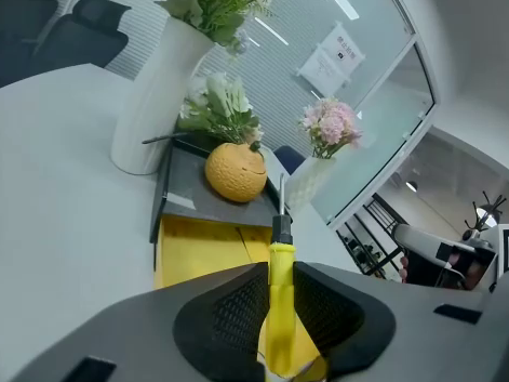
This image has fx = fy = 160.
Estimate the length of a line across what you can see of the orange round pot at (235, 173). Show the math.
True size ≈ 8.7 cm
Opposite edges: (235, 143), (235, 202)
Size in the image = 202 − 143 = 59 px
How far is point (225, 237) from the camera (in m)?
0.247
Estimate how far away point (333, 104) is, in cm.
29.1
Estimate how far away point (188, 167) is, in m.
0.231
